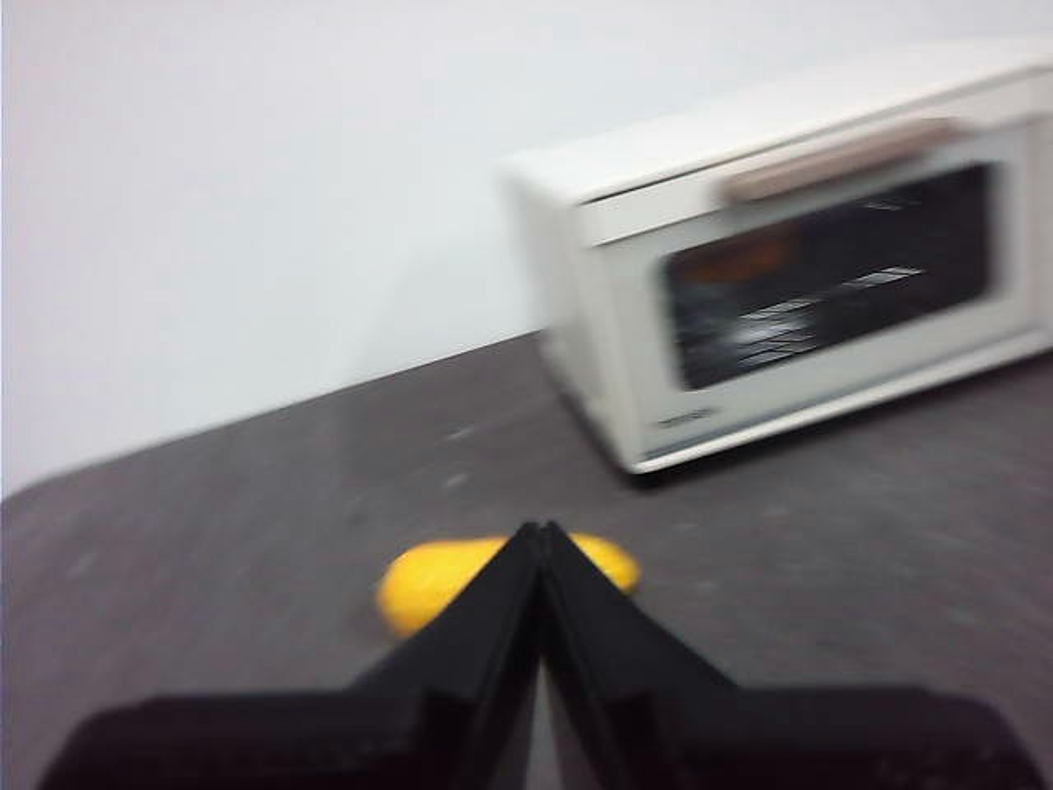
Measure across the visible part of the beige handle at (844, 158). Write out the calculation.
Physical size ≈ 12.7 cm
Edge pixels: (726, 195), (956, 124)
Apparent size = √((956 - 726)² + (195 - 124)²) = 241 px
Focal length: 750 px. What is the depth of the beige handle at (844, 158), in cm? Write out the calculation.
Depth = focal length × physical size / apparent size = 750 × 12.7 / 241 = 39.5 cm
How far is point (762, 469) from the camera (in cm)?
48.3
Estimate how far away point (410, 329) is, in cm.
78.2
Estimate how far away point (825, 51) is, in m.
0.784
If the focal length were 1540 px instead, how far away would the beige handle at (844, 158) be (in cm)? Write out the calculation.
Depth = focal length × physical size / apparent size = 1540 × 12.7 / 241 = 81.2 cm
